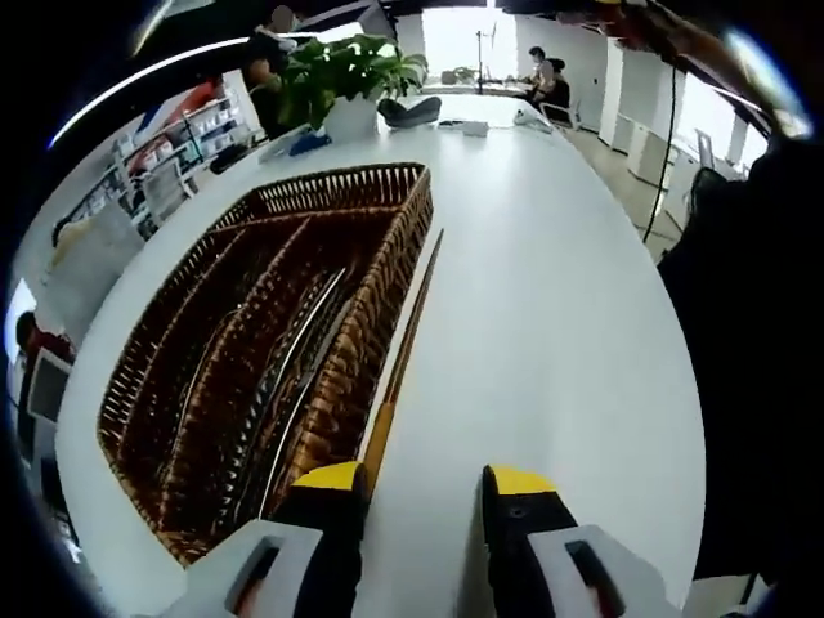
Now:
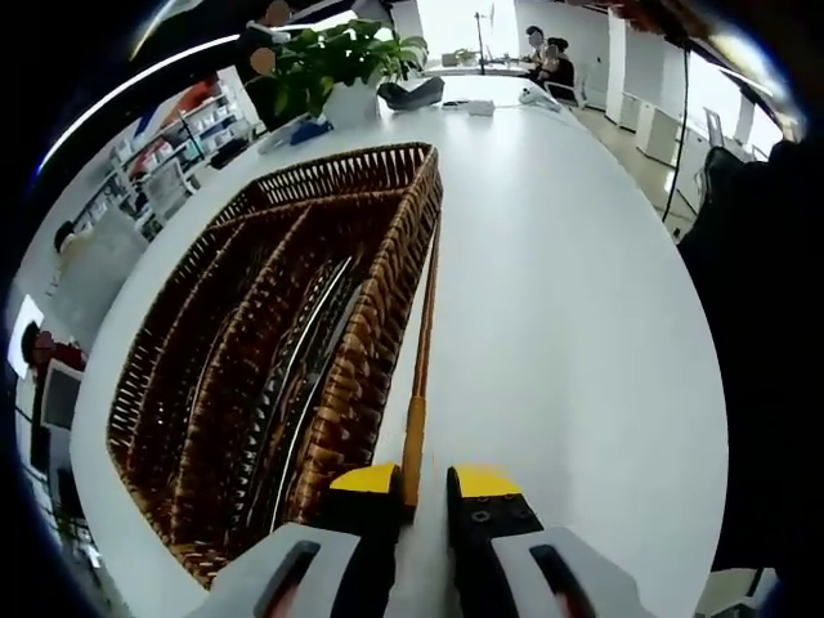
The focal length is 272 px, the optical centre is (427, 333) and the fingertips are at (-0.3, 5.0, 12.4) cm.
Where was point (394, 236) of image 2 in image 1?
[386, 250]
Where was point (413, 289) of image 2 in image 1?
[402, 300]
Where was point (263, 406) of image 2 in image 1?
[255, 404]
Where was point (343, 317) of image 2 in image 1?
[335, 324]
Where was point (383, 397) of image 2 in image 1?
[369, 398]
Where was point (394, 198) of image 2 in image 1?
[388, 215]
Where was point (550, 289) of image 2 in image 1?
[532, 303]
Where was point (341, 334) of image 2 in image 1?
[335, 335]
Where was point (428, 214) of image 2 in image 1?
[418, 230]
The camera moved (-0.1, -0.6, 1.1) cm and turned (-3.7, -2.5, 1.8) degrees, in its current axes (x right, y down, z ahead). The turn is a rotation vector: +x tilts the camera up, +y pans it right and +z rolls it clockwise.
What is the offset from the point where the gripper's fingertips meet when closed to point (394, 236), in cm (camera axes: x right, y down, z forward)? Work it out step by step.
In image 1: (386, 250)
Lens distortion: small
With the camera's turn undone = (386, 250) rotated by (3.7, 2.5, -1.8) degrees = (394, 232)
Shift in y = 232 - 236 = -4 px, too small to triangulate
Depth ≈ 13.4 cm
Right of the camera ≈ -1.7 cm
Down from the camera ≈ -5.0 cm
From the fingertips = (right, down, depth) - fingertips = (-1.7, -5.0, 13.4) - (-0.3, 5.0, 12.4) = (-1.4, -10.0, 1.0) cm
Between the fingers? no
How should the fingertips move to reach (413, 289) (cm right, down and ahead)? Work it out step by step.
In image 1: (402, 300)
Lens distortion: small
With the camera's turn undone = (402, 300) rotated by (3.7, 2.5, -1.8) degrees = (412, 283)
Shift in y = 283 - 289 = -6 px, too small to triangulate
Depth ≈ 17.2 cm
Right of the camera = (x - centre x) × depth / focal length = (413 - 427) × 17.2 / 272 = -0.9 cm
Down from the camera = (y - centre y) × depth / focal length = (289 - 333) × 17.2 / 272 = -2.8 cm
From the fingertips = (right, down, depth) - fingertips = (-0.9, -2.8, 17.2) - (-0.3, 5.0, 12.4) = (-0.6, -7.8, 4.8) cm
Between the fingers? no
